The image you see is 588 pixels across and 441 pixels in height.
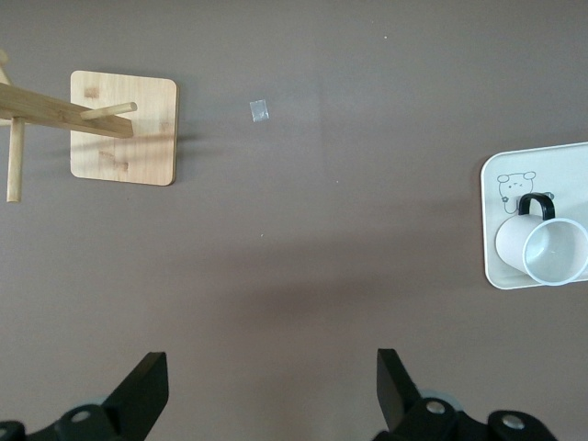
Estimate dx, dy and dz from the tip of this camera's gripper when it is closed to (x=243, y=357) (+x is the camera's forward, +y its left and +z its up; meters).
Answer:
(0.437, 0.079, -0.164)

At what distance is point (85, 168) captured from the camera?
55.5cm

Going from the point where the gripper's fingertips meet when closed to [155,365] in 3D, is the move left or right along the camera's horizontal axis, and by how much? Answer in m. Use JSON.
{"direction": "left", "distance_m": 0.044}

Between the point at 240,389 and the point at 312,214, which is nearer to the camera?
the point at 312,214

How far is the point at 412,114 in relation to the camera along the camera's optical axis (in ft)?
1.773

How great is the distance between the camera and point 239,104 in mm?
541

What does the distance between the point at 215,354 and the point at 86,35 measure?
53.9cm

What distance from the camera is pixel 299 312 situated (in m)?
0.588

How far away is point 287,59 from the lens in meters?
0.531

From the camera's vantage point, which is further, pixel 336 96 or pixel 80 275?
pixel 80 275

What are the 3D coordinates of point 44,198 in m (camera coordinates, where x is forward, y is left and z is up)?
(0.566, 0.405, 0.041)

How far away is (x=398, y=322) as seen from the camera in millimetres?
589

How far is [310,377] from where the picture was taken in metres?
0.605

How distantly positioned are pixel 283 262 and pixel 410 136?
0.915ft

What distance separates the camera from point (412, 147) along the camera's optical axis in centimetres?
54.8

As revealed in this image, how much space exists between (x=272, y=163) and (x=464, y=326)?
0.415 metres

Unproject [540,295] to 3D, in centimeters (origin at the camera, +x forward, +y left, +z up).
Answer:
(58.0, -40.1, -11.7)

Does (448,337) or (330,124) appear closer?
(330,124)

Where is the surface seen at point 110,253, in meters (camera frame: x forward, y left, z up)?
(0.578, 0.304, -0.047)

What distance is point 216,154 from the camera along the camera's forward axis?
0.553m

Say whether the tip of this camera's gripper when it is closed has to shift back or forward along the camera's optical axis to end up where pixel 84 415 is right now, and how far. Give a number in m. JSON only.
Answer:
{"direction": "back", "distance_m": 0.061}

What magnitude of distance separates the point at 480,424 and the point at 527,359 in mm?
618

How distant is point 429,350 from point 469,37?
0.496 m

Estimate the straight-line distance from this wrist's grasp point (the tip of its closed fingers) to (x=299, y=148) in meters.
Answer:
0.426

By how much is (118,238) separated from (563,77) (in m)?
0.733
